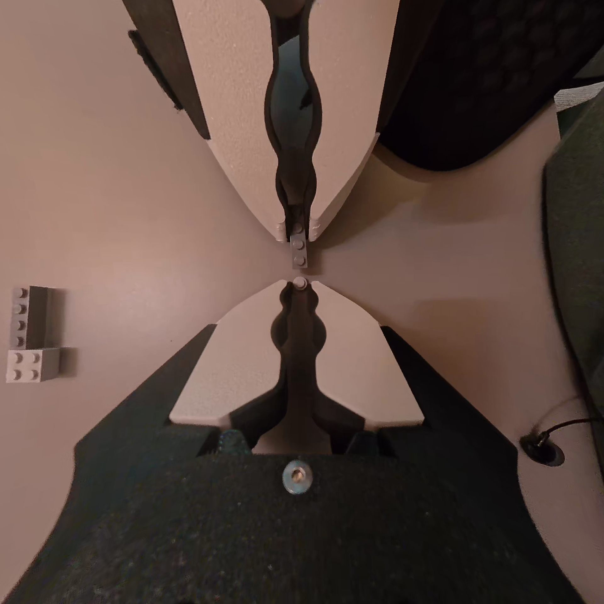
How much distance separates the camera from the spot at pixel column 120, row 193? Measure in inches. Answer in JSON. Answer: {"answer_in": 5.7}
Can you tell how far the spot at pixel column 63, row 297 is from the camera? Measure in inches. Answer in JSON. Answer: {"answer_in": 5.5}
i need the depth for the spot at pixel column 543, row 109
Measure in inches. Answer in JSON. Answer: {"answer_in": 6.3}
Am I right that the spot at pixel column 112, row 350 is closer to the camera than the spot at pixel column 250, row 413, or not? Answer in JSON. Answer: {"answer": false}
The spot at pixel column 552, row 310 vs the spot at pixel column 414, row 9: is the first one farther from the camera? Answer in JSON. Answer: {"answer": true}
